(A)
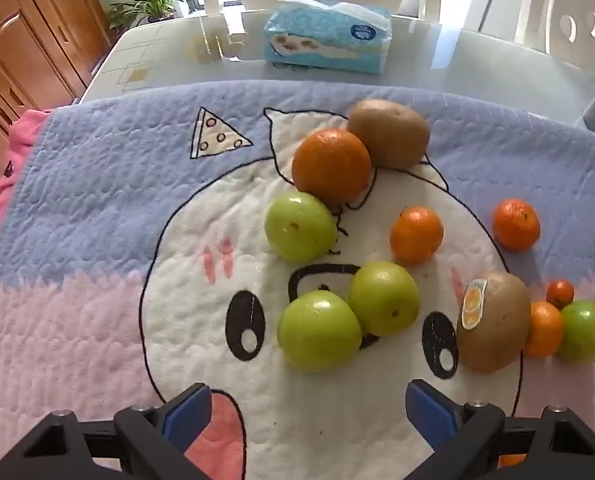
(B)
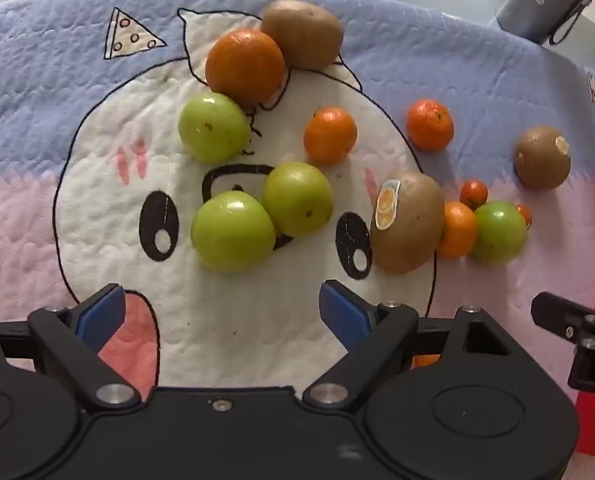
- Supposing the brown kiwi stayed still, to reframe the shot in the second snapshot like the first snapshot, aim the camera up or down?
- up
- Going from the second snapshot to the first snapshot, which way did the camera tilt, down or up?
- up
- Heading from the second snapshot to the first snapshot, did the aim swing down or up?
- up
